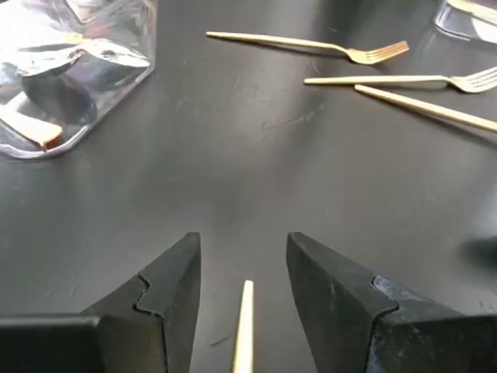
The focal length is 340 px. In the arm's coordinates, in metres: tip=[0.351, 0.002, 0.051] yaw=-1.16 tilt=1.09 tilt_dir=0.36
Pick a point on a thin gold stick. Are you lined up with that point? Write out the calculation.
Thin gold stick: at (243, 326)
Spot straight below the gripper: (227, 313)
Offset right in the image ≈ 0.006 m
Offset up in the image ≈ -0.006 m
Image right, in the arm's axes = (cos(yaw), sin(yaw)) = (cos(-1.16), sin(-1.16)) = (0.399, -0.917)
Image up, in the arm's axes = (-sin(yaw), cos(yaw)) = (0.917, 0.399)
Move = offset right * image right + offset up * image up = 0.006 * (0.399, -0.917) + (-0.006) * (0.917, 0.399) = (-0.003, -0.008) m
New position = tip + move = (0.351, 0.002) + (-0.003, -0.008) = (0.348, -0.006) m
Length of the move = sqrt((-0.003)^2 + (-0.008)^2) = 0.009 m
Lined up (within 0.02 m)? 0.009 < 0.02, so yes
